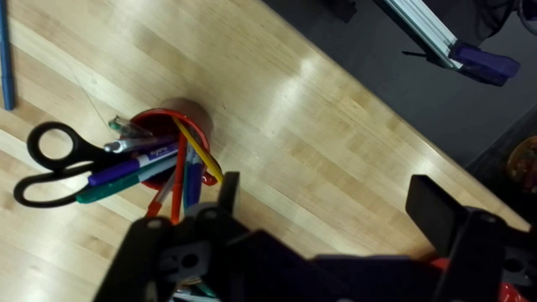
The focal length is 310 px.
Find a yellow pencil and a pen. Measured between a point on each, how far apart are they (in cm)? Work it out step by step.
Yellow pencil: pixel (206, 157), depth ~ 30.7 cm
Pen: pixel (129, 166), depth ~ 29.1 cm
Gap in the image plane ~ 7.0 cm
Depth gap = 30.7 - 29.1 = 1.6 cm
Straight-line distance = sqrt(gap in the image plane**2 + depth gap**2) = sqrt(7.0**2 + 1.6**2) = 7.2 cm
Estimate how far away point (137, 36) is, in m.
0.35
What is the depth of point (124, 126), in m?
0.28
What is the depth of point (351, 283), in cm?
8.1
